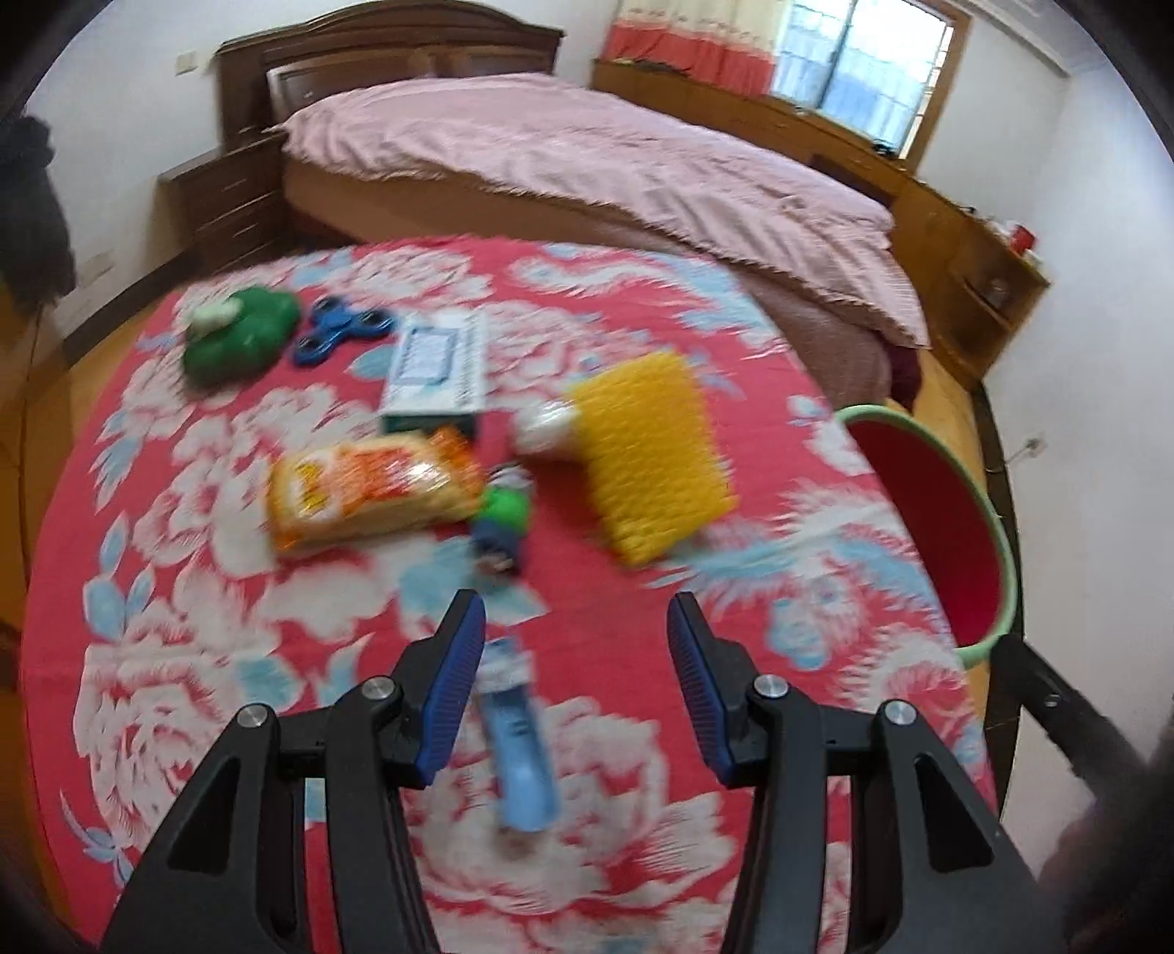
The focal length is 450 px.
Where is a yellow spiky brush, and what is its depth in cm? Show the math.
Position in the image: (654, 448)
Edges: (618, 364), (678, 543)
Size in pixels = sqrt((678 - 618)^2 + (543 - 364)^2) = 189 px
True size: about 8.2 cm
Distance = focal length * true size / size in pixels = 450 * 8.2 / 189 = 19.5 cm
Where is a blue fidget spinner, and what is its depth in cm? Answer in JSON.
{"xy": [338, 331], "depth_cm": 24.7}
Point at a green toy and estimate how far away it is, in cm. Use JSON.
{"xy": [239, 331], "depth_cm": 20.8}
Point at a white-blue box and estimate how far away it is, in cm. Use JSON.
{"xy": [441, 368], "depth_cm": 22.0}
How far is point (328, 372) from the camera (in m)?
0.234
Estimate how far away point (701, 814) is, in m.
0.134
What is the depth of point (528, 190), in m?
0.749
